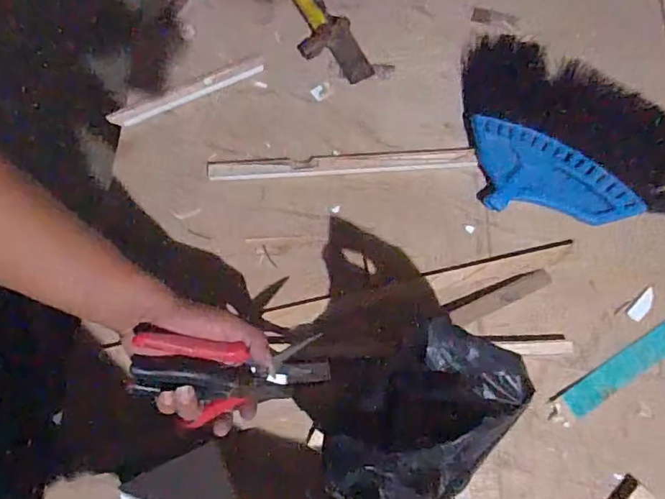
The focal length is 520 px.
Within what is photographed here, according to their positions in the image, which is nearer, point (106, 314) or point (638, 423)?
point (106, 314)

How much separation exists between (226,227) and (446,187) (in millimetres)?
282

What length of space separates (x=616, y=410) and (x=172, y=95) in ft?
2.199

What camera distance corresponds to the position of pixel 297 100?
71.0cm

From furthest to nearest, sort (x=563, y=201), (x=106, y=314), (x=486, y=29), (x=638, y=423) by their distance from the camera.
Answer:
1. (x=486, y=29)
2. (x=563, y=201)
3. (x=638, y=423)
4. (x=106, y=314)

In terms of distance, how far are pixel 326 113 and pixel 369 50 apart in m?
0.110

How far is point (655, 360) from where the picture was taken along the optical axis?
581mm

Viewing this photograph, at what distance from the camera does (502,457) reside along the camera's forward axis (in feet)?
1.835

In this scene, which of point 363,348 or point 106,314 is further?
point 363,348

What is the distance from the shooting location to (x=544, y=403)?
22.66 inches

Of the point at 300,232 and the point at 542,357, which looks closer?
the point at 542,357

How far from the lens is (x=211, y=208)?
2.182 feet

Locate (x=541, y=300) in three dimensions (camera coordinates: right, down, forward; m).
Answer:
(0.247, 0.060, 0.603)

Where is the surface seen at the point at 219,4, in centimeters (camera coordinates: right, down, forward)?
(-15.9, -34.7, 74.8)

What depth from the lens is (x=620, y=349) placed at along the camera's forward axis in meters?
0.587

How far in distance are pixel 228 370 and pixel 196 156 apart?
0.309 m

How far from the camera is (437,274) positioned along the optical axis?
629 millimetres

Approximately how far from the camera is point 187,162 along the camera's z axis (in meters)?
0.679

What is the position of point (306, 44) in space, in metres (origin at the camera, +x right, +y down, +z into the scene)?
(-0.036, -0.286, 0.728)

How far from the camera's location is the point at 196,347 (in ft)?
1.546

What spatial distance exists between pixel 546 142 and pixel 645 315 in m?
0.238

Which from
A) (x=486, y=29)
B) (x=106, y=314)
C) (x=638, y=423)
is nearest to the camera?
(x=106, y=314)

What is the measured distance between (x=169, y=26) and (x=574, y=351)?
0.682 meters
